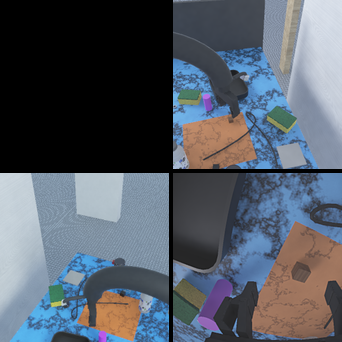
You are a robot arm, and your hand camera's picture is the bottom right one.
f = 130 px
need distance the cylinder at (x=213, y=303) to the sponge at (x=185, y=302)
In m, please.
~0.072 m
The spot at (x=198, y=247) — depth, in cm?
I'd say 17.5 cm.
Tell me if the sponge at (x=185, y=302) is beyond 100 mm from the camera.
Yes.
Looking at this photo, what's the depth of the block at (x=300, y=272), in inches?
Roughly 6.1 in from the viewpoint.
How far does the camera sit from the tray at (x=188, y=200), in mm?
It's roughly 145 mm from the lens.
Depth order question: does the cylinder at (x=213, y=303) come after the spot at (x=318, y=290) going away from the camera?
No.
